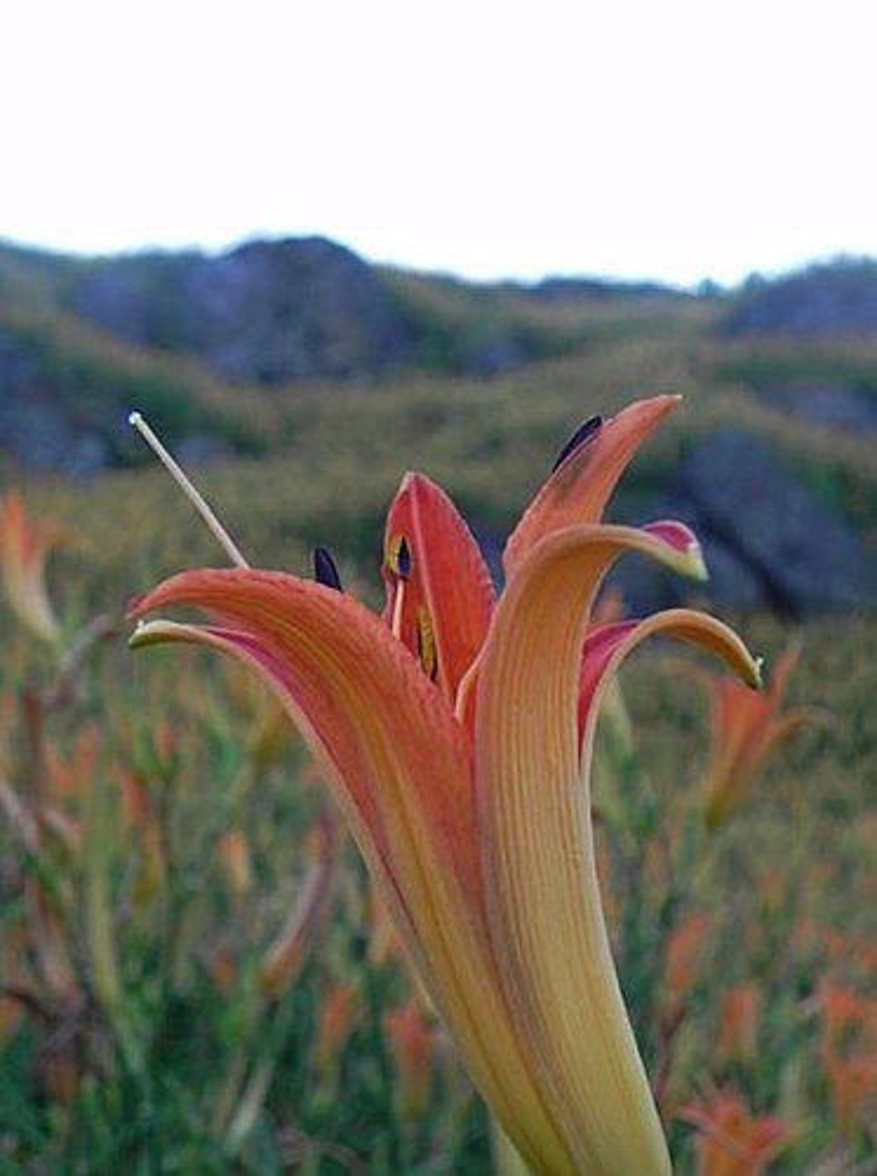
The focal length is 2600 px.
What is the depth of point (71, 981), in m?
1.020
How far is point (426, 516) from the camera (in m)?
0.642
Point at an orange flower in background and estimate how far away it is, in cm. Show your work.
Position in the image: (746, 737)
Endpoints: (708, 826), (788, 650)
Apparent span = sqrt((788 - 708)^2 + (826 - 650)^2) = 193 px
True span ≈ 7.5 cm
Depth = focal length * true span / apparent span = 2600 * 7.5 / 193 = 101.0 cm
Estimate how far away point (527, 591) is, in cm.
57.7
